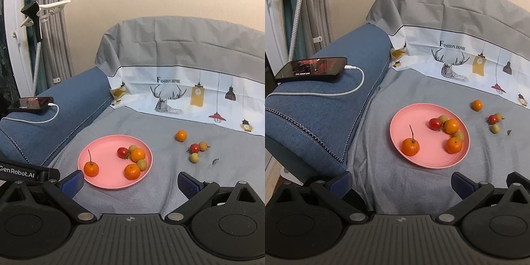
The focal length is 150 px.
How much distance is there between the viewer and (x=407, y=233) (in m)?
0.050

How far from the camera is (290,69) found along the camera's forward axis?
9.79 inches

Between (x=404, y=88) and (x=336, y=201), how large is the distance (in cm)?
45.0

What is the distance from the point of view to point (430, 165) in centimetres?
31.9

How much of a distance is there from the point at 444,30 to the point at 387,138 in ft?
1.820

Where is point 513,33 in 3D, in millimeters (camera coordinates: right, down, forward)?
(551, -488, 449)

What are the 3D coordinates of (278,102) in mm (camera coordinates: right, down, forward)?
(-209, -54, 201)

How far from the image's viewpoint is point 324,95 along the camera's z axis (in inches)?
9.24

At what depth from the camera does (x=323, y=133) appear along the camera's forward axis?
22.5 centimetres

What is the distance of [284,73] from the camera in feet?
0.784

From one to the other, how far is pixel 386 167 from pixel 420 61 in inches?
19.75

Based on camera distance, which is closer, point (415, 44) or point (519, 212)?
point (519, 212)

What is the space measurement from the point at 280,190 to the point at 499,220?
0.408 ft

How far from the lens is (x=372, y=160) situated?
12.26 inches

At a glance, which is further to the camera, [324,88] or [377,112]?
[377,112]

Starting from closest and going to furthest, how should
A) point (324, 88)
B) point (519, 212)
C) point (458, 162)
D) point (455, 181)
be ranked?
1. point (519, 212)
2. point (455, 181)
3. point (324, 88)
4. point (458, 162)

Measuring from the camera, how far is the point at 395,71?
0.552 metres

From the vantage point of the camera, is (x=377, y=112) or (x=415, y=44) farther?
(x=415, y=44)

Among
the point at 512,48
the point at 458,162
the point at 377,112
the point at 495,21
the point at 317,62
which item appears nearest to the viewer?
the point at 317,62

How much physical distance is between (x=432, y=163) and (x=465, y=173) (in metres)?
0.082

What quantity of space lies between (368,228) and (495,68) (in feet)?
2.642

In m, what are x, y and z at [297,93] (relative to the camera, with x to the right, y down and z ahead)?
(-0.177, -0.070, 0.217)

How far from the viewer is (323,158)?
0.722 feet
